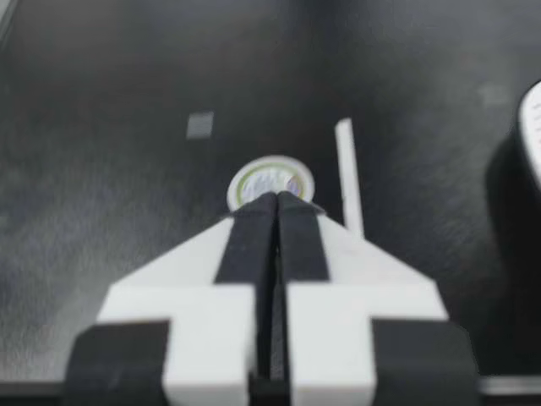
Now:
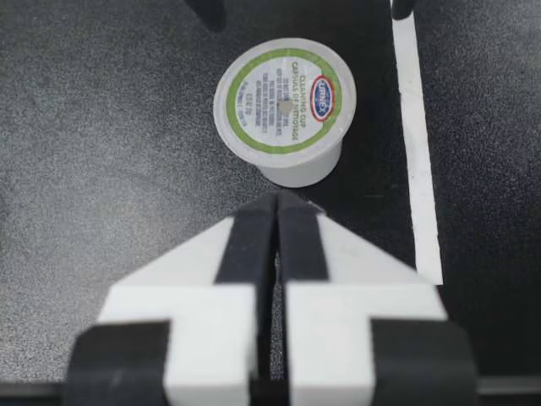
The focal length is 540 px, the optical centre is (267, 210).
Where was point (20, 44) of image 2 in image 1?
[95, 153]
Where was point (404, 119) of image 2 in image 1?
[347, 204]
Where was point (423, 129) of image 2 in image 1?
[359, 210]
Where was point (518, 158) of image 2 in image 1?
[418, 228]
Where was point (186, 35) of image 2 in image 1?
[208, 151]
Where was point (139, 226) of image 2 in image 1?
hidden
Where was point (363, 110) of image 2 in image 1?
[322, 198]
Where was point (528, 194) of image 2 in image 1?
[424, 248]
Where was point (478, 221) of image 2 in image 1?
hidden
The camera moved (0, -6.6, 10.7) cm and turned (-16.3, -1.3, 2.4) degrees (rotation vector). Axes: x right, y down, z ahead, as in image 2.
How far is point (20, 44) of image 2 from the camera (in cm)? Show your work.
Match in image 1: (95, 153)
Lens distortion: small
With the camera's turn undone = (95, 153) rotated by (16.3, 1.3, -2.4) degrees = (91, -3)
Shift in x = 91 - 20 = 71 px
Pixels from centre = 91 - 267 = -176 px
Depth = (focal length * move right - pixels from centre * move ahead) / shift = (540 * 0 - (-176) * 10.7) / 71 = (0 - (-1883.2)) / 71 = 1883.2 / 71 = 26.5 cm
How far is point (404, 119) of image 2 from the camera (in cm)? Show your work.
Match in image 1: (347, 204)
Lens distortion: small
With the camera's turn undone = (347, 204) rotated by (16.3, 1.3, -2.4) degrees = (360, 41)
Shift in y = 41 - 119 = -78 px
Pixels from centre = 41 - 210 = -169 px
Depth = (focal length * move down - pixels from centre * move ahead) / shift = (540 * (-6.6) - (-169) * 10.7) / (-78) = (-3564 - (-1808.3)) / (-78) = -1755.7 / (-78) = 22.5 cm
